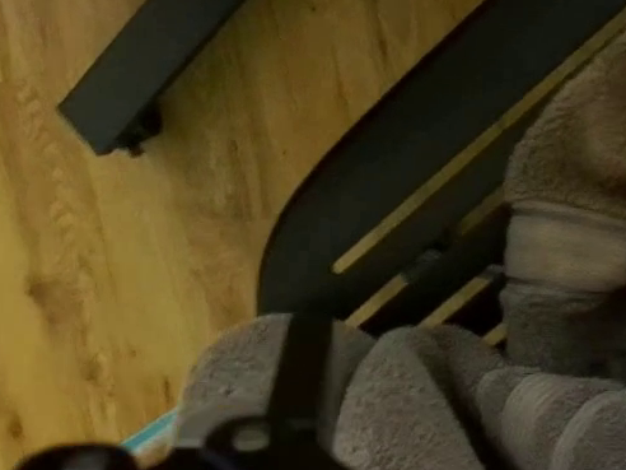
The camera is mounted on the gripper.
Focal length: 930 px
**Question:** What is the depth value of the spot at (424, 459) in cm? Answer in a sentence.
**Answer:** It's 34.8 centimeters away.

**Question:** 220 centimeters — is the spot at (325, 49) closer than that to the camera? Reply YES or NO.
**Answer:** YES

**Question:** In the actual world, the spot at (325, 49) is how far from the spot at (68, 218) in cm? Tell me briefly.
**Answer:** Around 39.0 centimeters.

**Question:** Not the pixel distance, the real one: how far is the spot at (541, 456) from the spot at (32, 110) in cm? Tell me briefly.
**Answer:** roughly 92.9 centimeters

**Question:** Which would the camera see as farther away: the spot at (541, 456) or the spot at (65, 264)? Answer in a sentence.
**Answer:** That would be the spot at (65, 264).

